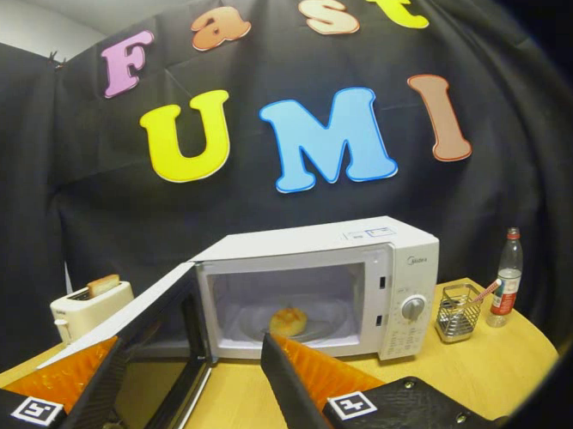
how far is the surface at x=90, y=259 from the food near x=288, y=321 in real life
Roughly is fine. around 789 millimetres
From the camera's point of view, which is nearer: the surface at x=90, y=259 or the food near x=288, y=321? the food near x=288, y=321
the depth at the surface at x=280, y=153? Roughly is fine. around 798 millimetres
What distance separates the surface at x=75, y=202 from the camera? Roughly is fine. around 826 millimetres
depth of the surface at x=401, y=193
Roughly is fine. around 759 millimetres
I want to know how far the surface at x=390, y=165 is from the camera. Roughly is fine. around 755 millimetres
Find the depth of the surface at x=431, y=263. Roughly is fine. around 372 millimetres
